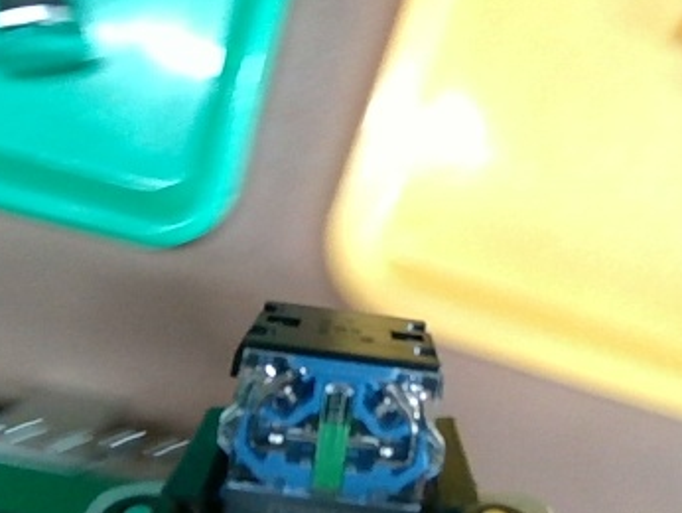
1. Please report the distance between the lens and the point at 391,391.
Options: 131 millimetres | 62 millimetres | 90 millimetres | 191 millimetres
131 millimetres
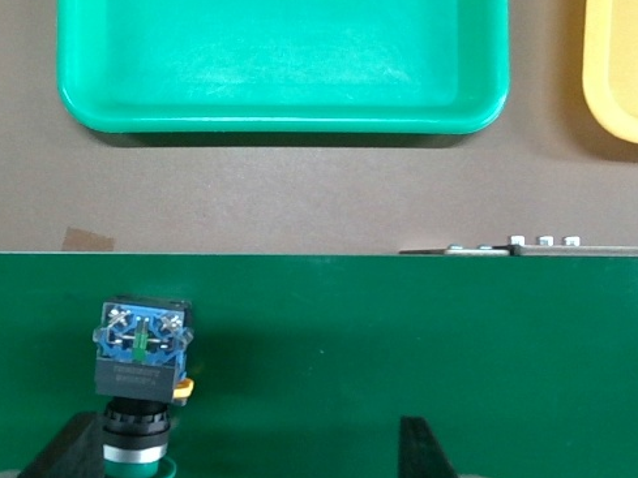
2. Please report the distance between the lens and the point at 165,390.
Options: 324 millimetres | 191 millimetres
191 millimetres
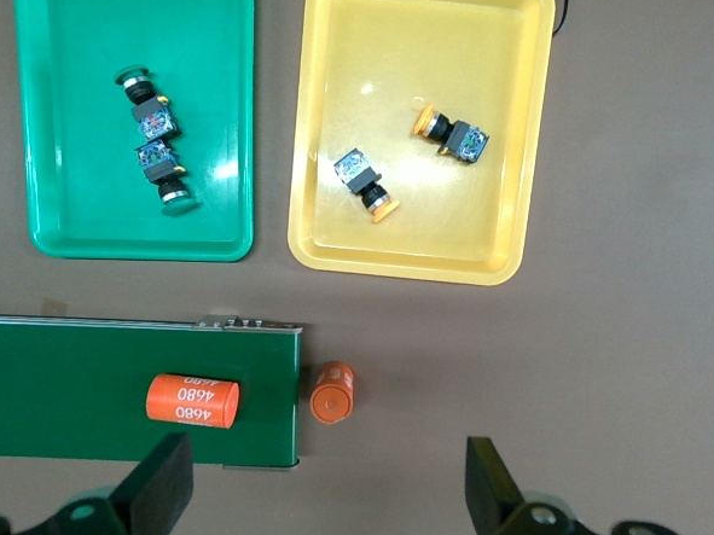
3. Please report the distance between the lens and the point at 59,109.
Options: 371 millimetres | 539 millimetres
539 millimetres
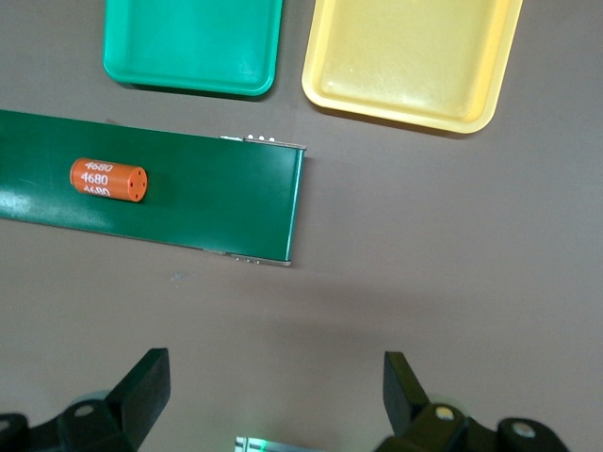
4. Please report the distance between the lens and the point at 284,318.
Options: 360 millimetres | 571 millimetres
571 millimetres
